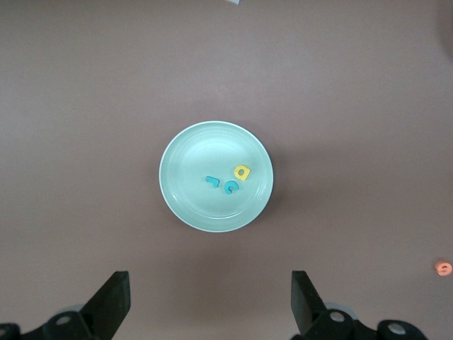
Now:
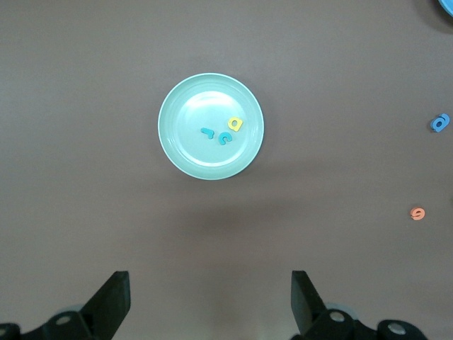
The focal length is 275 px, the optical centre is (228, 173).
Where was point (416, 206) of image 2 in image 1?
[442, 260]
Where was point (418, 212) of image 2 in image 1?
[444, 267]
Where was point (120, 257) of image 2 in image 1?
hidden
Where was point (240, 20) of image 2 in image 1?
[247, 62]
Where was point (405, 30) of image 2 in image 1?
[431, 72]
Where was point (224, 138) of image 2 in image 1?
[230, 187]
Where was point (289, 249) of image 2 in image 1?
hidden
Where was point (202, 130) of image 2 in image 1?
[206, 179]
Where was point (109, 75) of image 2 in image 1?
[108, 121]
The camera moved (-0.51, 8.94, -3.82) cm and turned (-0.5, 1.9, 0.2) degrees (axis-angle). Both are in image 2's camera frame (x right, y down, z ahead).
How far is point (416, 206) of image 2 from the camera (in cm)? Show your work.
Match in image 1: (442, 260)
Lens distortion: small
With the camera's turn undone = (442, 260) rotated by (0.5, -1.9, -0.2) degrees = (427, 255)
Disparity in y = 255 - 206 = 49 px
Pixels from centre = 255 - 173 = 82 px
Depth = (focal length · move down - pixels from centre · move ahead) / disparity = (275 · 8.94 - 82 · (-3.82)) / 49 = (2458.5 - (-313.24)) / 49 = 2771.74 / 49 = 56.6 cm
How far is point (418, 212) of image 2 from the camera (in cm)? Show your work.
Match in image 1: (444, 267)
Lens distortion: small
With the camera's turn undone = (444, 267) rotated by (0.5, -1.9, -0.2) degrees = (429, 261)
Disparity in y = 261 - 212 = 49 px
Pixels from centre = 261 - 173 = 88 px
Depth = (focal length · move down - pixels from centre · move ahead) / disparity = (275 · 8.94 - 88 · (-3.82)) / 49 = (2458.5 - (-336.16)) / 49 = 2794.66 / 49 = 57.0 cm
